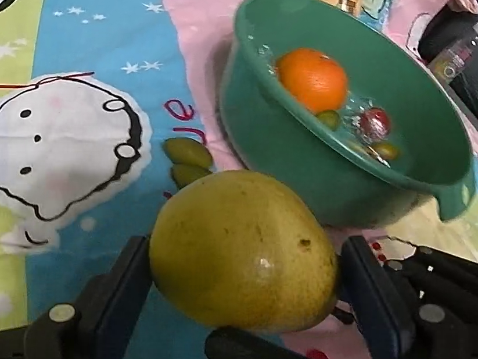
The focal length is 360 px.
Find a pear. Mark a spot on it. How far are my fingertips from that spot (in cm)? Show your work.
Where the fingertips would meet: pixel (251, 245), depth ≈ 13.1 cm
Pear: pixel (245, 252), depth ≈ 9.3 cm
Ahead = object depth - fingertip depth = 9.3 - 13.1 = -3.8 cm
Right of the fingertips ≈ -0.2 cm
Down from the fingertips ≈ -0.8 cm
Total distance = sqrt(ahead^2 + right^2 + down^2) = sqrt((-3.8)^2 + (-0.2)^2 + (-0.8)^2) = 3.9 cm
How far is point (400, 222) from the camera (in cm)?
26.9
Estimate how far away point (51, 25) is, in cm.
24.1
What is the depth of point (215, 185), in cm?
10.8
